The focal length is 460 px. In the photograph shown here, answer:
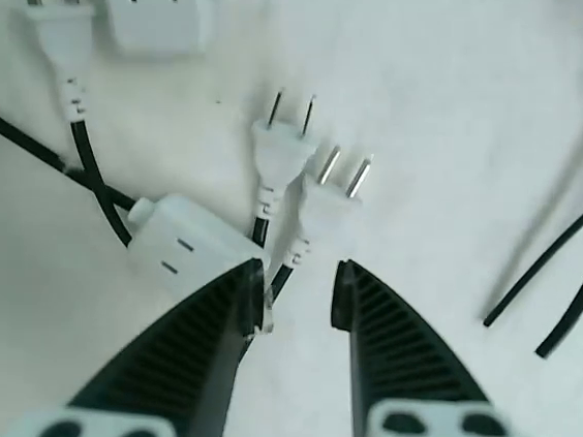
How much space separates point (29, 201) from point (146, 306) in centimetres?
6.5

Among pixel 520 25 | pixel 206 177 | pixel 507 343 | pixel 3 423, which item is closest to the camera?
pixel 520 25

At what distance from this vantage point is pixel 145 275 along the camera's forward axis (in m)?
0.205

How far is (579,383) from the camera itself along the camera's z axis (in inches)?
8.80

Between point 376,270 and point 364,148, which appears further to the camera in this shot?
point 376,270

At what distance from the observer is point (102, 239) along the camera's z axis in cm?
19.8

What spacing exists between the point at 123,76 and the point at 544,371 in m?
0.225

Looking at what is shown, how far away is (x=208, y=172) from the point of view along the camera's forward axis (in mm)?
184

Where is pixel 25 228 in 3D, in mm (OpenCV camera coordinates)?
(-111, 4, 197)

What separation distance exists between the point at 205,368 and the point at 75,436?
0.026 m

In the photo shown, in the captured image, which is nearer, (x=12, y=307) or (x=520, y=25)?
(x=520, y=25)

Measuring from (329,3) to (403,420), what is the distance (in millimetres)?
133

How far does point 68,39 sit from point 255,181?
0.079 metres

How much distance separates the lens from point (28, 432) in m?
0.072

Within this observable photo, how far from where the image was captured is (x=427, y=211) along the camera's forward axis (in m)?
0.188

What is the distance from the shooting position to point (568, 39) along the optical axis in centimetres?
15.9

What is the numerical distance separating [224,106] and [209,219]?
42 millimetres

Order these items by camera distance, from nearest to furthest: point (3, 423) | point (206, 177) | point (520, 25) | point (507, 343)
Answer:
point (520, 25)
point (206, 177)
point (507, 343)
point (3, 423)

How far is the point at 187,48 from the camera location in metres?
0.149

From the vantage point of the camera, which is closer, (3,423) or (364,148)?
(364,148)

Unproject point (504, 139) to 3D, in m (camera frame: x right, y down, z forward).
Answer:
(0.080, -0.029, 0.174)

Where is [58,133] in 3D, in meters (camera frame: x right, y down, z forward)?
(-0.089, -0.032, 0.180)

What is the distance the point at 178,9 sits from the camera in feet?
0.470
